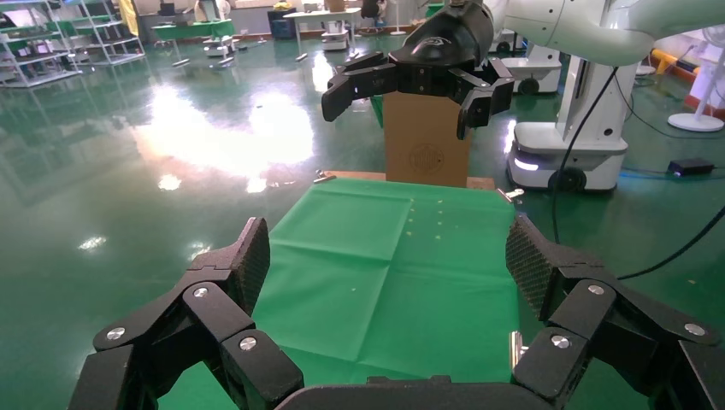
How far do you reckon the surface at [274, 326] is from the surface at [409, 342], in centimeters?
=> about 22.4 cm
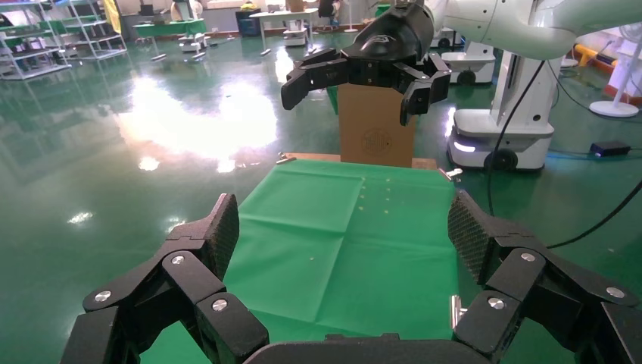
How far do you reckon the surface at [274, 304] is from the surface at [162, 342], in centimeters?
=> about 19.0 cm
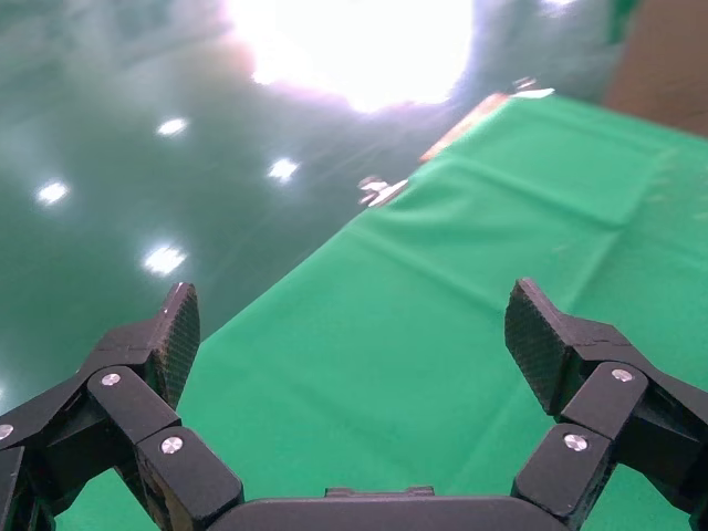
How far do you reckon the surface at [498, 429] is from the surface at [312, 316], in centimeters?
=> about 22.3 cm
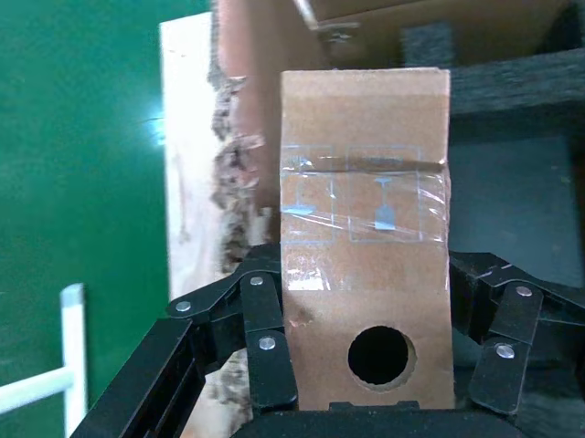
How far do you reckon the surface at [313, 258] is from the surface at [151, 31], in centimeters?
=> about 33.8 cm
